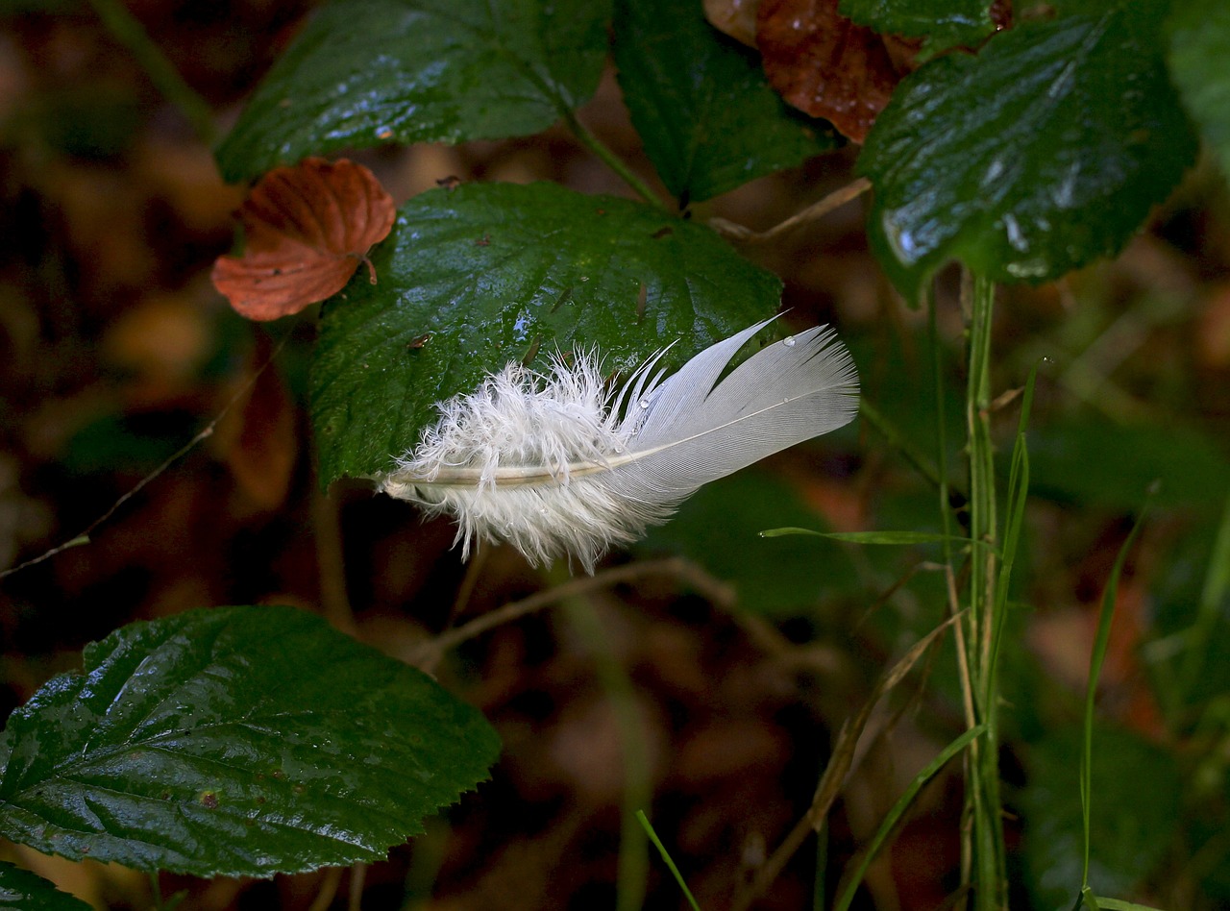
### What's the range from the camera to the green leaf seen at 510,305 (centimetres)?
14.8 centimetres.

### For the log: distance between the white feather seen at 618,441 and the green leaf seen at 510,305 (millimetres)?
26 millimetres.

